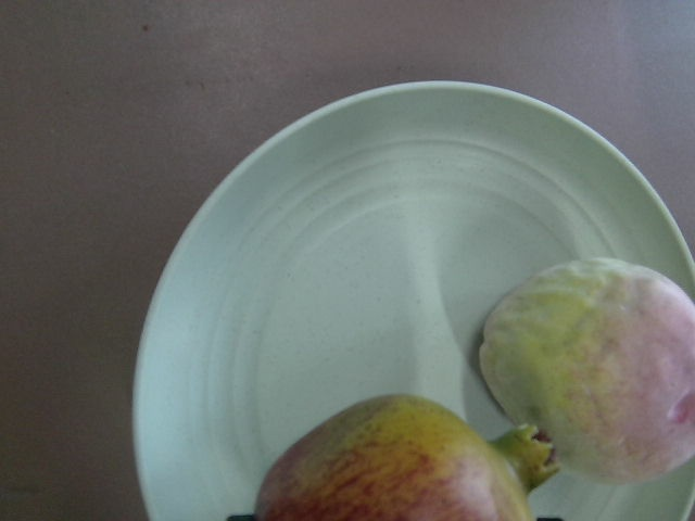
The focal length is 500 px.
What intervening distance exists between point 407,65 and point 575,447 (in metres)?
0.16

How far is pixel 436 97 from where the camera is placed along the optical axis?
18.7 cm

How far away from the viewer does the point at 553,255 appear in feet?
0.72

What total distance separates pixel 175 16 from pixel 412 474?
0.582 ft

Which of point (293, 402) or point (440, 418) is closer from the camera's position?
point (440, 418)

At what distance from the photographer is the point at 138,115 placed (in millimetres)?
184

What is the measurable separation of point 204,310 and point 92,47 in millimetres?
104

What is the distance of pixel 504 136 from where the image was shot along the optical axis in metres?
0.20

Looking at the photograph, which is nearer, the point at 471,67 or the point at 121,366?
the point at 121,366

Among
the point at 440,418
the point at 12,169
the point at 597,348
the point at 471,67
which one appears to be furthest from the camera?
the point at 471,67

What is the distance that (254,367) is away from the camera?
0.19m

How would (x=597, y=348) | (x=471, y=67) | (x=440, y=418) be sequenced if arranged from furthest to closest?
(x=471, y=67)
(x=597, y=348)
(x=440, y=418)

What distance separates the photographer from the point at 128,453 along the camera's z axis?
0.18m

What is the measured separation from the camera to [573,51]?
9.09 inches

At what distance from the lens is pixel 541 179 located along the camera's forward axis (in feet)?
0.70

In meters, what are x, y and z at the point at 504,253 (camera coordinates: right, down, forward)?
(0.066, -0.002, 0.214)

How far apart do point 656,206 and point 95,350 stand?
0.23 metres

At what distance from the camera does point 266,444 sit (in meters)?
0.19

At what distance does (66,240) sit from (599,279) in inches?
7.25

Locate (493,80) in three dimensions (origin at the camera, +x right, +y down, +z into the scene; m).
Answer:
(0.063, -0.078, 0.220)

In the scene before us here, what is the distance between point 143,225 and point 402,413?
0.12 metres

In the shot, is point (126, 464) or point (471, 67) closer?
point (126, 464)

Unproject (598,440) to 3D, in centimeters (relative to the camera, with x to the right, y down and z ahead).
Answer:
(7.7, 5.6, 15.4)
